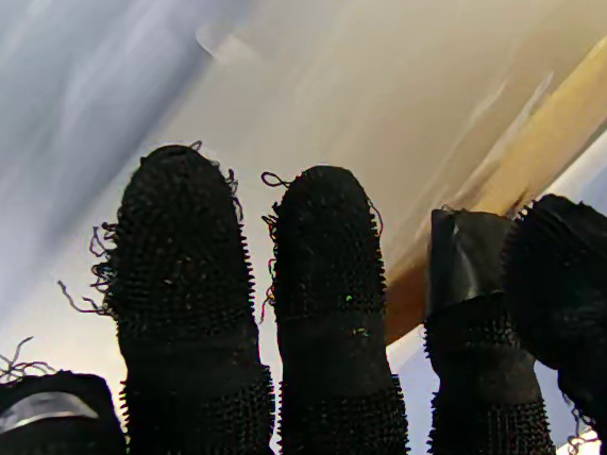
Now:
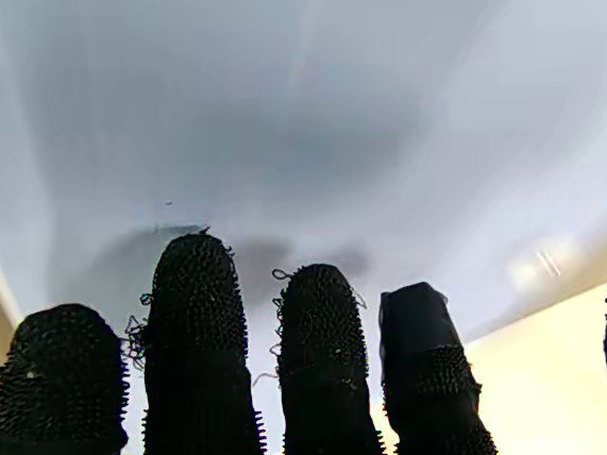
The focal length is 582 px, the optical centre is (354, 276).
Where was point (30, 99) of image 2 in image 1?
out of view
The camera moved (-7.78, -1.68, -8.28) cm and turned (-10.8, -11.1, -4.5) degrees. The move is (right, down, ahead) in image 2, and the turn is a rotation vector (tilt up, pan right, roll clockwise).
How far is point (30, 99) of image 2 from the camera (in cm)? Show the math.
Match in image 1: out of view, so can't triangulate
Depth ≈ 10.1 cm
